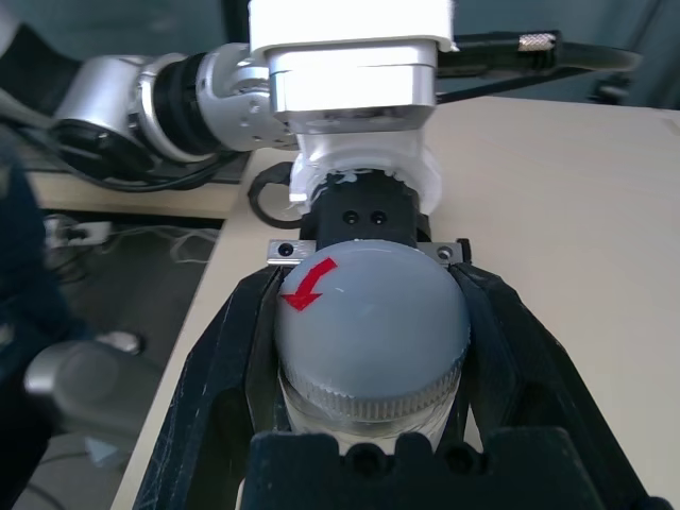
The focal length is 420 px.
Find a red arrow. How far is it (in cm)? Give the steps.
Pixel: (303, 298)
Edge pixels: (290, 304), (336, 265)
Apparent span = √((336 - 290)² + (304 - 265)²) = 60 px
Physical span ≈ 1.7 cm
Depth = focal length · physical span / apparent span = 420 · 1.7 / 60 = 11.9 cm
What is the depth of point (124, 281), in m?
1.232
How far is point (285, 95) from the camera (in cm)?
12.5
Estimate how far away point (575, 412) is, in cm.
7.5
